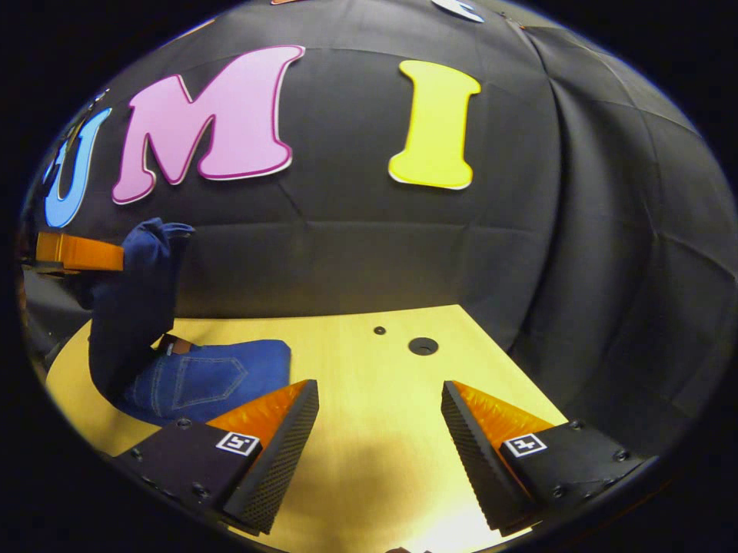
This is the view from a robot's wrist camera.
Is the distance from the camera to the surface at (215, 283) smaller than the distance from the camera to the jeans at (207, 380)? (Y/N) N.
Find the real distance, not the image one, between the jeans at (207, 380) and the surface at (333, 425). Report lengths in centimeters. About 19.9 centimetres.
which one closer to camera, the surface at (512, 412) or the surface at (219, 306)? The surface at (512, 412).
What's the depth of the surface at (310, 269) in this frame? Report lengths in centimeters. About 44.7 centimetres.
how far between the surface at (429, 211) and the surface at (219, 306)
Report lengths in centimeters. About 47.4 centimetres.
